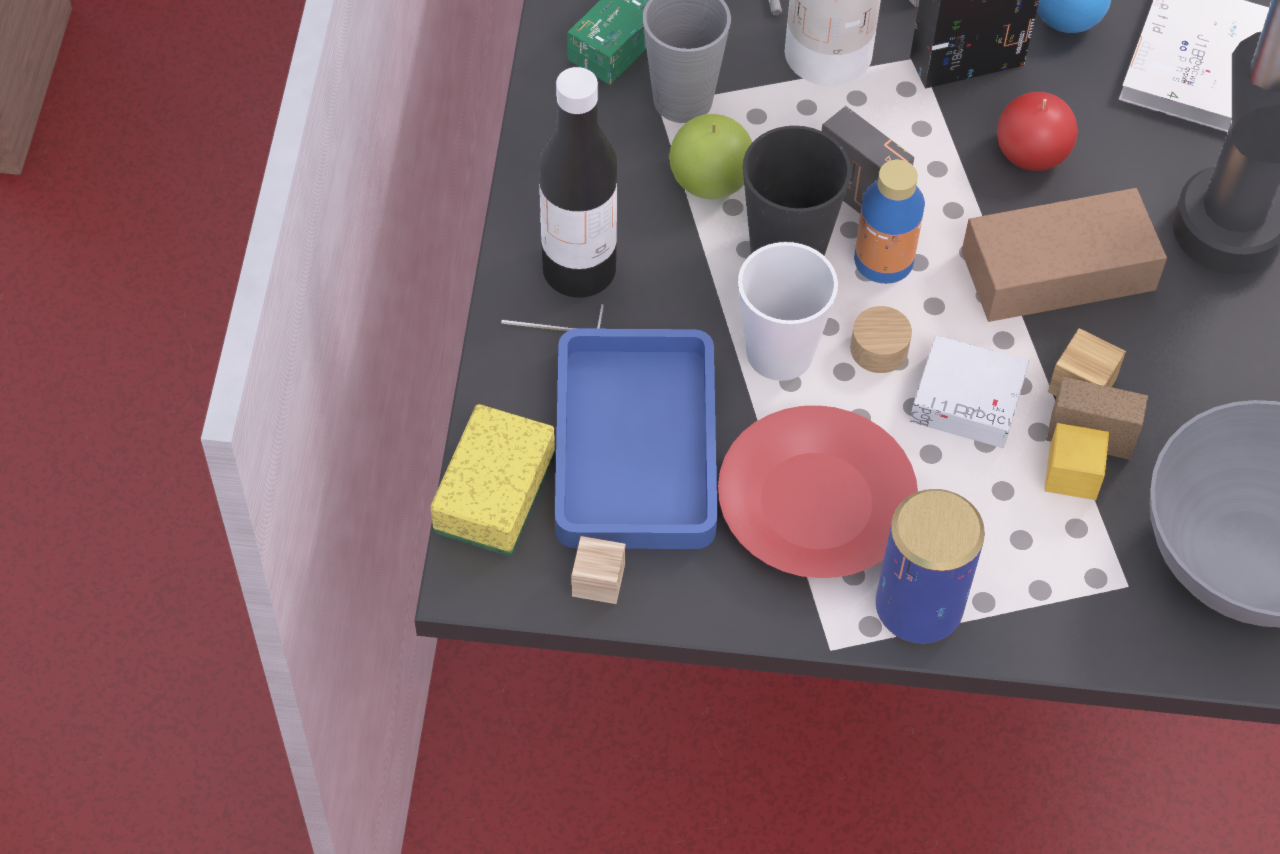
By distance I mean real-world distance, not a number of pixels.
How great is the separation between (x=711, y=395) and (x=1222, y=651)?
1.409 ft

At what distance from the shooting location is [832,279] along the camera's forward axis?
1.819 m

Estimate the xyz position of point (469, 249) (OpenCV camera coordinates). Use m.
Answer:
(-0.194, -0.202, 2.715)

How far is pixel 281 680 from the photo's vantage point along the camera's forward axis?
186.1 centimetres

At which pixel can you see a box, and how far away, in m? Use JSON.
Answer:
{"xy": [969, 391], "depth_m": 1.847}

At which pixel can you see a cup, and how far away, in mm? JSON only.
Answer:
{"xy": [785, 295], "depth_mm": 1878}

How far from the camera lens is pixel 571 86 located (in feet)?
5.710

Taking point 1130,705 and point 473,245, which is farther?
point 473,245

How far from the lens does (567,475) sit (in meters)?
1.831

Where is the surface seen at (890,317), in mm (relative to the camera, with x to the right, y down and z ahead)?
(198, -87, 1884)

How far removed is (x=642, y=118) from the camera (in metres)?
2.021

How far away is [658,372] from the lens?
188.2 cm

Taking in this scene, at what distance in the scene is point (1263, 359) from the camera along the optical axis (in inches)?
74.82

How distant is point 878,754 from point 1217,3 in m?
1.000

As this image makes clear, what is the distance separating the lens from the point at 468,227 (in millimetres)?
2686

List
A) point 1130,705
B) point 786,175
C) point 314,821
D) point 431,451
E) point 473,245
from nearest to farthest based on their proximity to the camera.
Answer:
1. point 1130,705
2. point 786,175
3. point 314,821
4. point 431,451
5. point 473,245

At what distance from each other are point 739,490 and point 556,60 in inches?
18.13

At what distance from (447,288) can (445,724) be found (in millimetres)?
513

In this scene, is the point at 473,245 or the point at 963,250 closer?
the point at 963,250
